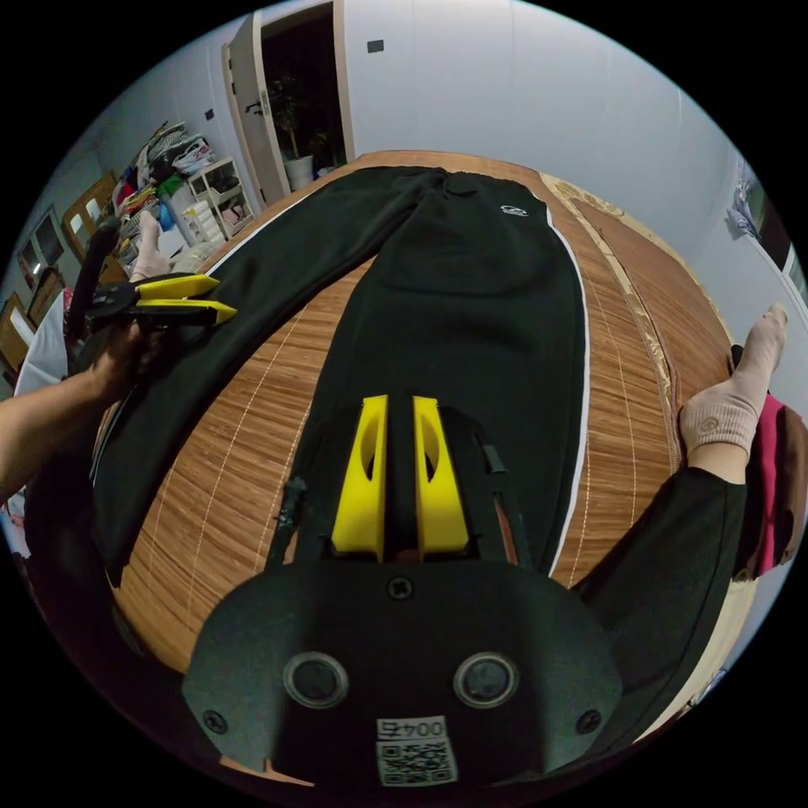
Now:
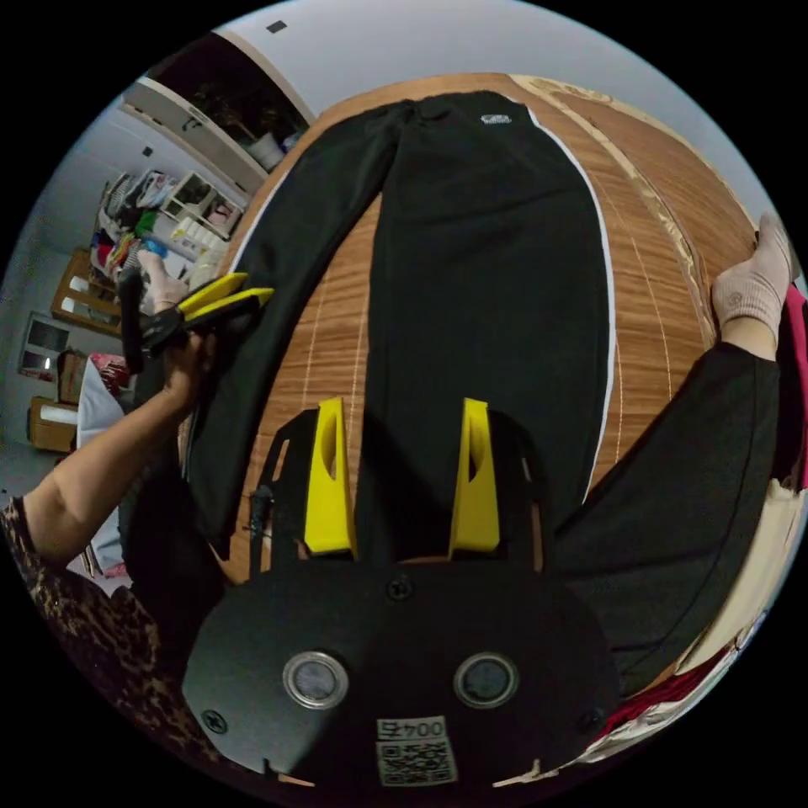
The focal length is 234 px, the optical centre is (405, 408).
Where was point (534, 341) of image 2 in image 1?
[502, 452]
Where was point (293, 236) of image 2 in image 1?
[280, 262]
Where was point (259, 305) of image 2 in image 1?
[215, 322]
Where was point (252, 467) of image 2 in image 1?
[158, 503]
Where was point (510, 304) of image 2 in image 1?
[484, 406]
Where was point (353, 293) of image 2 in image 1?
[320, 345]
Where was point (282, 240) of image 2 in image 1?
[268, 262]
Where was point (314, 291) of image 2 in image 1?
[280, 328]
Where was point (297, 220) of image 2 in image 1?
[291, 247]
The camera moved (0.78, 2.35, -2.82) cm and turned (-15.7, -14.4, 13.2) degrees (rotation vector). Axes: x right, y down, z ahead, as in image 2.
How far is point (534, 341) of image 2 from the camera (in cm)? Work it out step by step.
In image 1: (502, 452)
Lens distortion: too large to triangulate
Estimated depth: about 17.6 cm
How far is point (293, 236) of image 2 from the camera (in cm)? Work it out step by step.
In image 1: (280, 262)
Lens distortion: too large to triangulate
Estimated depth: about 27.9 cm
